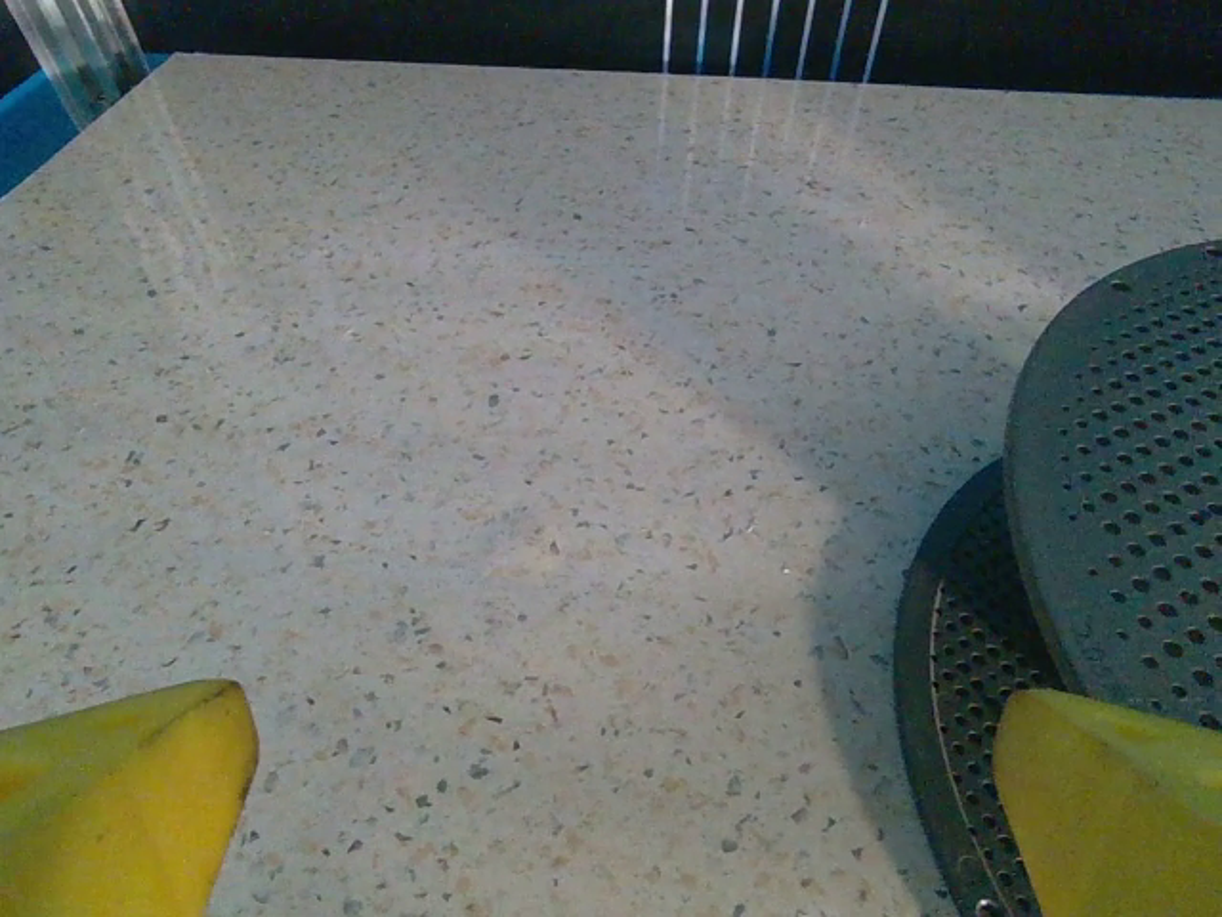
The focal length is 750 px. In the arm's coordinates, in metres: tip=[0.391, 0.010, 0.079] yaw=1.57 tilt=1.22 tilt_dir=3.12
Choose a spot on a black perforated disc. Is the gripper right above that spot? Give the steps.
Black perforated disc: at (1114, 438)
Where the gripper would land: (610, 873)
Offset right in the image ≈ 0.106 m
Offset up in the image ≈ 0.073 m
Image right, in the arm's axes = (cos(yaw), sin(yaw)) = (cos(1.57), sin(1.57)) = (0.001, 1.000)
Image up, in the arm's axes = (-sin(yaw), cos(yaw)) = (-1.000, 0.001)
Move = offset right · image right + offset up · image up = 0.106 · (0.001, 1.000) + 0.073 · (-1.000, 0.001) = (-0.073, 0.106) m
Target = tip + move = (0.391, 0.010) + (-0.073, 0.106) = (0.318, 0.116) m
Length of the move = √((-0.073)² + 0.106²) = 0.129 m
Lined up (within 0.02 m)? 0.129 ≥ 0.02, so no
